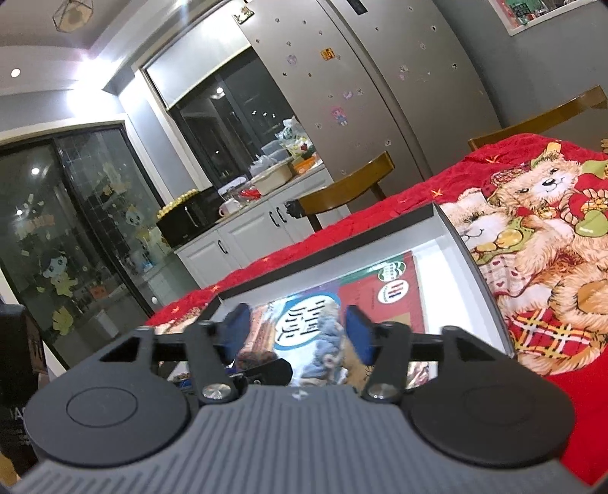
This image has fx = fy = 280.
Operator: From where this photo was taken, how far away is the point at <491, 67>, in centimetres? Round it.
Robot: ~91 centimetres
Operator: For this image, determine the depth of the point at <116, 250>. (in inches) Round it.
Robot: ~68 inches
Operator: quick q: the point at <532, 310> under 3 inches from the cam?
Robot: no
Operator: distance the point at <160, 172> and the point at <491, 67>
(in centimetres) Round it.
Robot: ~258 centimetres
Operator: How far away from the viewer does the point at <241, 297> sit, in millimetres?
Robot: ~387 millimetres
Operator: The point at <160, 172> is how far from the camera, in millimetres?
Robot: ~2293 millimetres
